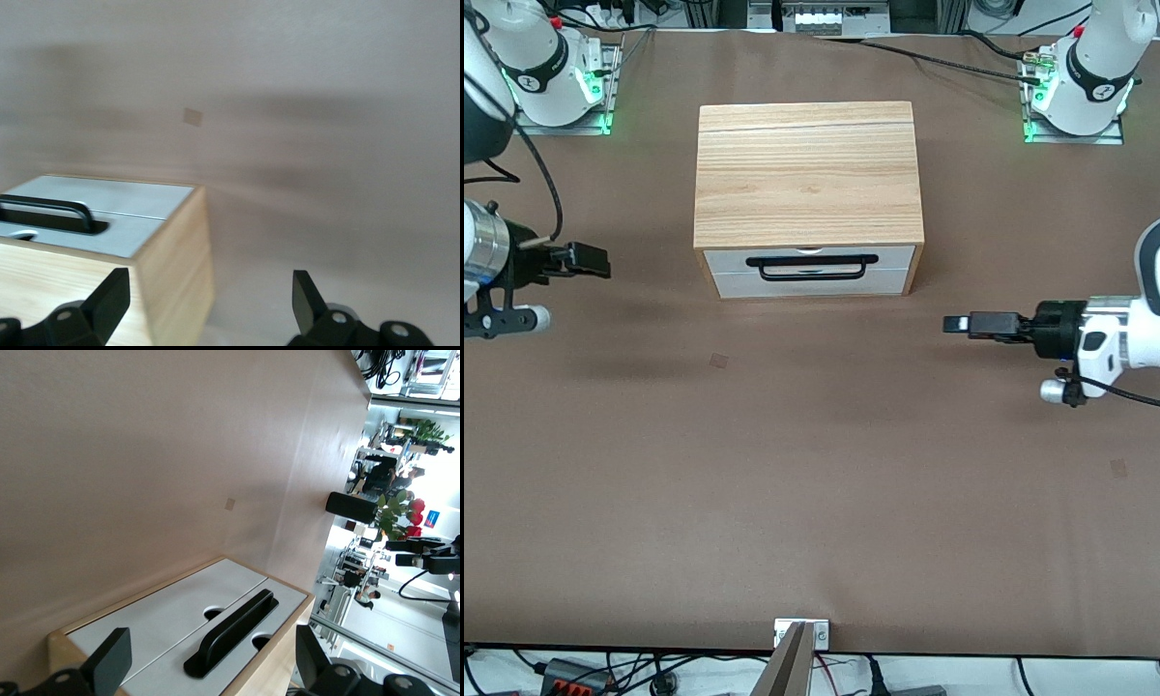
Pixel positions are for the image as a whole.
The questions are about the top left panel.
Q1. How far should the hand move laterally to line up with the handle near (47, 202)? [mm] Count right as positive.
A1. -230

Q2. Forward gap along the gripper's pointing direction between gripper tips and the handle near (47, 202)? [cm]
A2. 20

